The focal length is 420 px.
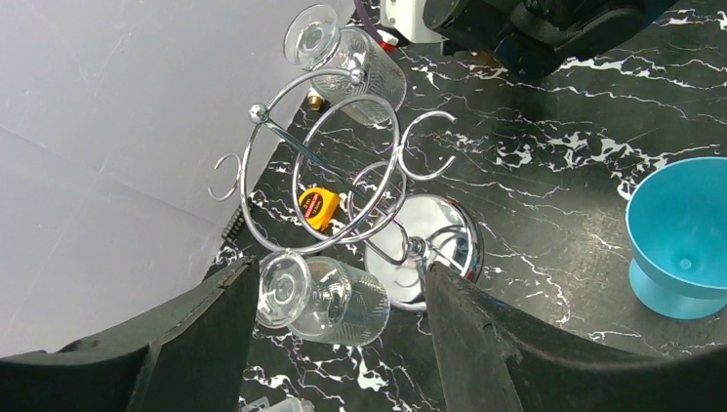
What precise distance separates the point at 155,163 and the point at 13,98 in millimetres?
173

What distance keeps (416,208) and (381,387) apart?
215mm

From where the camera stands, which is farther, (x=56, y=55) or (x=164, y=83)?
(x=164, y=83)

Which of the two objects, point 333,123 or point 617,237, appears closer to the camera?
point 617,237

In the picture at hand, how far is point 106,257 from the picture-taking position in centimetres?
56.7

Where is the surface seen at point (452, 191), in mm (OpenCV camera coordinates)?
(109, -17, 527)

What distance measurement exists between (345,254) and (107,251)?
0.330 metres

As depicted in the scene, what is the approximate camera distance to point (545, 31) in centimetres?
32.2

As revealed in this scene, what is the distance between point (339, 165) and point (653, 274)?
0.432 meters

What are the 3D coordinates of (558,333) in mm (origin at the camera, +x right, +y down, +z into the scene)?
(39, 26, 85)

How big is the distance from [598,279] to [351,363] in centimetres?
28.9

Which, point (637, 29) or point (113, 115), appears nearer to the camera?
point (637, 29)

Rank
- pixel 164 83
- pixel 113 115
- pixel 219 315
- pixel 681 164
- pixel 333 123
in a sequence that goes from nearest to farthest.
pixel 219 315 < pixel 681 164 < pixel 113 115 < pixel 164 83 < pixel 333 123

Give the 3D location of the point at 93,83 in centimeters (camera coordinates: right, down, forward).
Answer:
(-32.1, -14.5, 48.7)

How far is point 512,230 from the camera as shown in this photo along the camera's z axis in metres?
0.474

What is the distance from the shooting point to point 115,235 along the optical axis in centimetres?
56.5

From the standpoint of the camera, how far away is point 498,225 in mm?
484

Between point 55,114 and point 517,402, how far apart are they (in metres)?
0.569

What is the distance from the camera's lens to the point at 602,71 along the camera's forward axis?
485mm

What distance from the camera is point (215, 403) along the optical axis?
100mm

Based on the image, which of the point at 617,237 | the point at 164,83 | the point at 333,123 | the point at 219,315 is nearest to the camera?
the point at 219,315

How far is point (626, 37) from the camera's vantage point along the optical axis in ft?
1.023

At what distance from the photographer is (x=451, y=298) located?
113 millimetres
